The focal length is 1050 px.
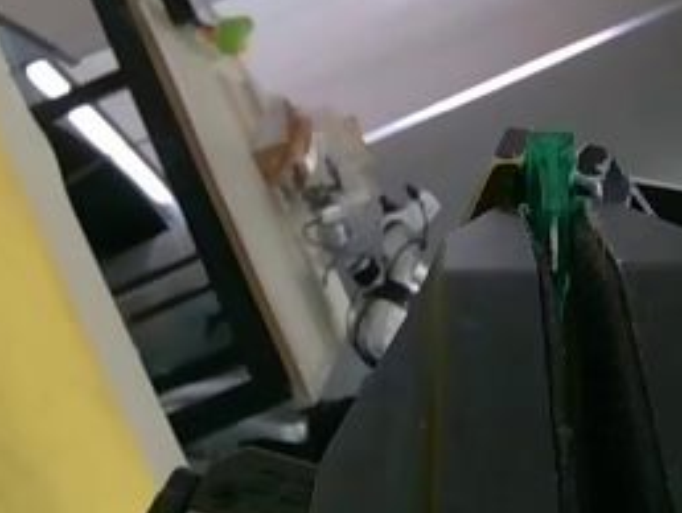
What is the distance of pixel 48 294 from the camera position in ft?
1.895

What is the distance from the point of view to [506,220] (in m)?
0.090

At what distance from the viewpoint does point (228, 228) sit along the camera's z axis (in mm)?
1389

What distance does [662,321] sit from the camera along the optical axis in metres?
0.071

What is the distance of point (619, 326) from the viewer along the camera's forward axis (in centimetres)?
7.3

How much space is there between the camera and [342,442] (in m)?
0.070
